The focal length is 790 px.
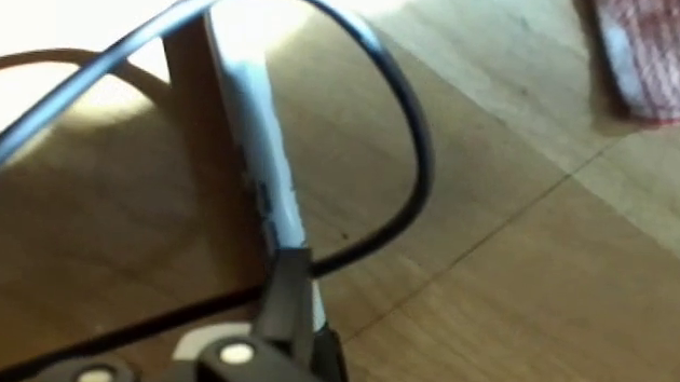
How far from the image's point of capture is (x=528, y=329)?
8.38 inches

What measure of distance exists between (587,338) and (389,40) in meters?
0.100

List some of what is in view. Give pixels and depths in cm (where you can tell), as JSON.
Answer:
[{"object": "black cable", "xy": [421, 123]}, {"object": "marker", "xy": [259, 135], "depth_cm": 18.2}]

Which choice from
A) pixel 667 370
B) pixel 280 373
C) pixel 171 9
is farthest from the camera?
pixel 667 370

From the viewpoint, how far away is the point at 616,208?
0.200 m

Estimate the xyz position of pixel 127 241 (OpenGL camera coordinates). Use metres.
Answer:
(-0.053, -0.012, -0.199)

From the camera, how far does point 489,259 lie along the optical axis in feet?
0.670

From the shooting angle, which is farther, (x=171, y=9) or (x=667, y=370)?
(x=667, y=370)

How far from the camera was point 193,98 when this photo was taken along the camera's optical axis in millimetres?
186

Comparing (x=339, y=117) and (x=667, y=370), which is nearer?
(x=339, y=117)

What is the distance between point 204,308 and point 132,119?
0.173 ft

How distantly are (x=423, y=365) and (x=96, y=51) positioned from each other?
0.117m

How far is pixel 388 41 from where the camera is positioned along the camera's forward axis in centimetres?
18.2

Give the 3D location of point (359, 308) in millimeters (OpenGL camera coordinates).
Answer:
(5, -31, -209)

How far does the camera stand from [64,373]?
109 millimetres

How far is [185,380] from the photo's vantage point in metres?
0.117

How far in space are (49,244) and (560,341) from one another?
13.6 cm

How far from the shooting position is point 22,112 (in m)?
0.186
